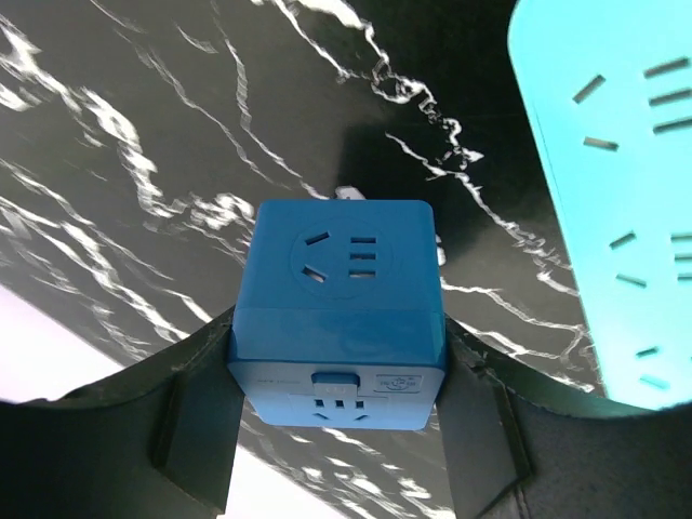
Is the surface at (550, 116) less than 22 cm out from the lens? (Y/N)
Y
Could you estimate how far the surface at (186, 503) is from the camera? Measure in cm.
It's roughly 8.6 cm from the lens.
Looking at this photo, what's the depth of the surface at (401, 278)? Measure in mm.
122 mm from the camera.
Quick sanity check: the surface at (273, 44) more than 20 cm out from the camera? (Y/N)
N
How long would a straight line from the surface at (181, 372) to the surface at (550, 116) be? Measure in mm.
About 103 mm apart.
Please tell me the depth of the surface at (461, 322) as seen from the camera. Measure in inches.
Close to 7.6 in.
